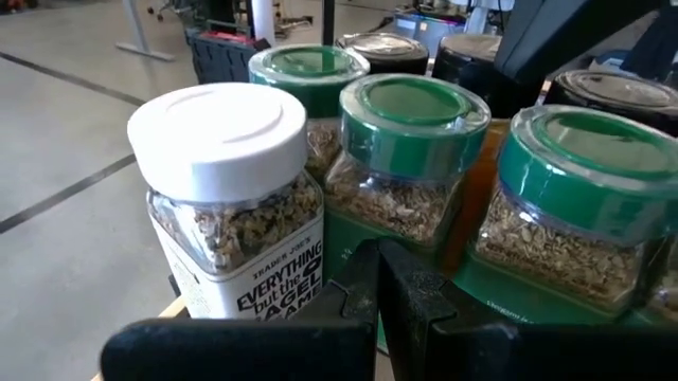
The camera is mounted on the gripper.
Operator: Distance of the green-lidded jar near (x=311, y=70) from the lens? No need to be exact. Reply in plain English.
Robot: Looks like 116 mm.
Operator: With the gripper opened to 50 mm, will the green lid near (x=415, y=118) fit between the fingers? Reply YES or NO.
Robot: YES.
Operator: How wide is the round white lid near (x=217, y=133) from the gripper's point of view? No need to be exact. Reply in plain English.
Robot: Around 40 mm across.
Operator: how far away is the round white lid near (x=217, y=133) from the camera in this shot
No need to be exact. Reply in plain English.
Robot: Maybe 79 mm.
